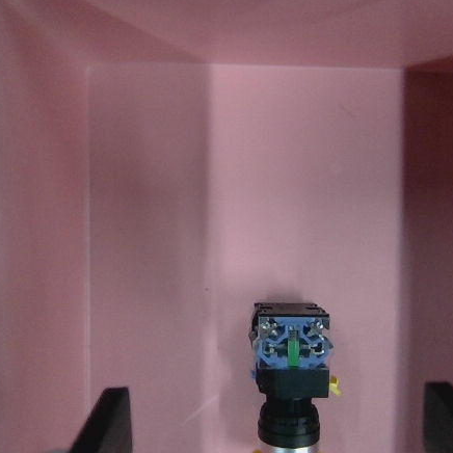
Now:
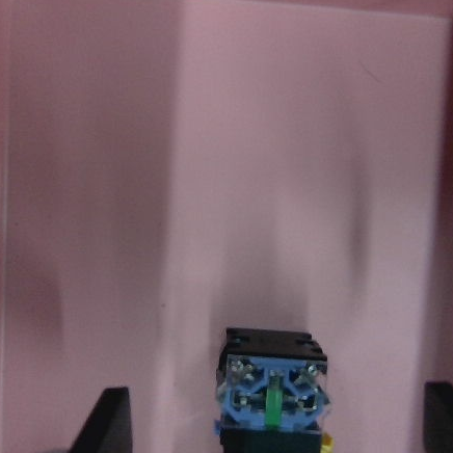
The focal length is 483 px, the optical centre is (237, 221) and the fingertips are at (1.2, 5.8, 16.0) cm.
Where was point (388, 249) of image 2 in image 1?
[368, 239]
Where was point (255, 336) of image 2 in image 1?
[276, 305]
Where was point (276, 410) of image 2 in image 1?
[296, 355]
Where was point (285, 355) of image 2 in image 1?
[299, 315]
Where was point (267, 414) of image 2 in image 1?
[289, 358]
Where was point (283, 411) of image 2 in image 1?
[300, 356]
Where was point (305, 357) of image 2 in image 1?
[314, 315]
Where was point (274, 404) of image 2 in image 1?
[294, 350]
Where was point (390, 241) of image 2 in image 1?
[369, 233]
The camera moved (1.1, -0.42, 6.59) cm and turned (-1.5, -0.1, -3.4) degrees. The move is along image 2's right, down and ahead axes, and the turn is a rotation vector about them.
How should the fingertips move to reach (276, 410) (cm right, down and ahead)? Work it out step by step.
Same point in image 1: (296, 355)
Lens distortion: small
Without the rotation = (296, 355) rotated by (1.5, 0.1, 3.4) degrees = (289, 345)
Parallax in y = 345 - 410 = -65 px
Pixels from centre = 345 - 221 = 124 px
Depth = (focal length * move down - pixels from centre * move ahead) / parallax = (483 * (-0.42) - 124 * 6.59) / (-65) = (-202.86 - 817.16) / (-65) = -1020.02 / (-65) = 15.7 cm
Right of the camera = (x - centre x) * depth / focal length = (276 - 237) * 15.7 / 483 = 1.3 cm
Down from the camera = (y - centre y) * depth / focal length = (410 - 221) * 15.7 / 483 = 6.1 cm
Offset = (right, down, depth) - fingertips = (1.3, 6.1, 15.7) - (1.2, 5.8, 16.0) = (0.1, 0.3, -0.3) cm
Would closing now pinch that exact spot? yes
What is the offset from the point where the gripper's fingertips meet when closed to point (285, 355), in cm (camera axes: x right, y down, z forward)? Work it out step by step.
Same point in image 1: (299, 315)
Lens distortion: small
Without the rotation = (299, 315) rotated by (1.5, 0.1, 3.4) degrees = (294, 305)
Parallax in y = 305 - 355 = -50 px
Pixels from centre = 305 - 221 = 84 px
Depth = (focal length * move down - pixels from centre * move ahead) / parallax = (483 * (-0.42) - 84 * 6.59) / (-50) = (-202.86 - 553.56) / (-50) = -756.42 / (-50) = 15.1 cm
Right of the camera = (x - centre x) * depth / focal length = (285 - 237) * 15.1 / 483 = 1.5 cm
Down from the camera = (y - centre y) * depth / focal length = (355 - 221) * 15.1 / 483 = 4.2 cm
Offset = (right, down, depth) - fingertips = (1.5, 4.2, 15.1) - (1.2, 5.8, 16.0) = (0.3, -1.6, -0.9) cm
Would closing now pinch that exact spot? maybe
